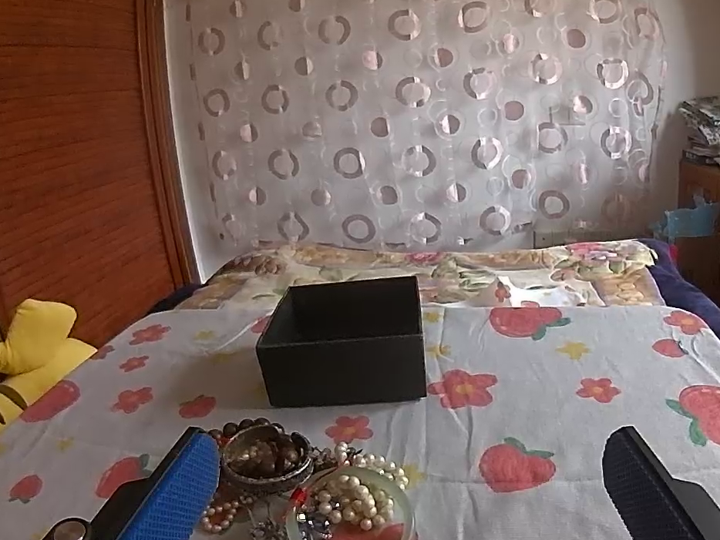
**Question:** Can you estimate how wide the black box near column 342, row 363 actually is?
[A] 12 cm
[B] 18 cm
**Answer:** [A] 12 cm

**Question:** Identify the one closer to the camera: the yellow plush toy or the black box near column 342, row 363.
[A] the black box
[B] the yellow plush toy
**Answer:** [A] the black box

